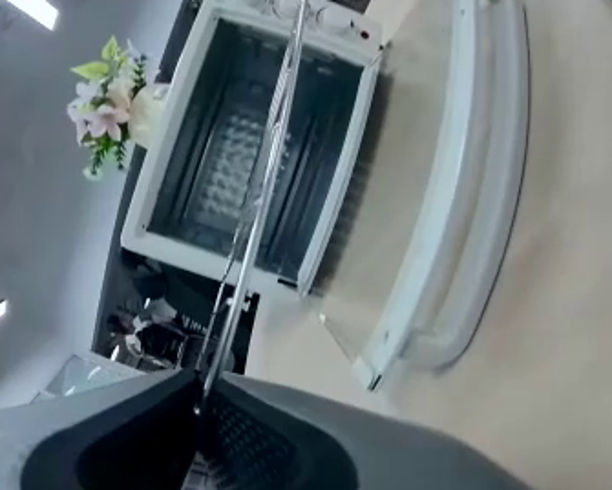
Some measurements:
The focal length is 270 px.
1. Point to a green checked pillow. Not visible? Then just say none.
none
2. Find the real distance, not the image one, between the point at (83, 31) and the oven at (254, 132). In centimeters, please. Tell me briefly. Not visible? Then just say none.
Just about 398.2 cm.
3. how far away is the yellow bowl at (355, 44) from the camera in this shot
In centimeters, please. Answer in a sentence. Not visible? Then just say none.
none
